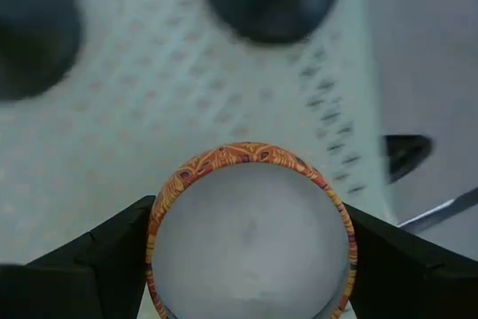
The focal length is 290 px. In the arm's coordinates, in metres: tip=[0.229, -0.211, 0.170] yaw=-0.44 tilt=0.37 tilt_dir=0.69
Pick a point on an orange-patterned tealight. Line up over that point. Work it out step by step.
Orange-patterned tealight: pixel (249, 232)
Going straight down, the gripper lands at: (241, 208)
Gap right in the image ≈ -0.005 m (measured in the arm's xy plane; from this camera angle, the point appears right of the landing spot)
Gap up in the image ≈ -0.002 m
Image right, in the arm's axes = (cos(yaw), sin(yaw)) = (cos(-0.44), sin(-0.44)) = (0.905, -0.426)
Image up, in the arm's axes = (-sin(yaw), cos(yaw)) = (0.426, 0.905)
Move = gap right × image right + gap up × image up = -0.005 × (0.905, -0.426) + (-0.002) × (0.426, 0.905) = (-0.005, 0.000) m
New position = tip + move = (0.229, -0.211) + (-0.005, 0.000) = (0.224, -0.211) m
Distance to move = √((-0.005)² + 0.000²) = 0.005 m
Lined up before the move (within 0.02 m)? 0.005 < 0.02, so yes
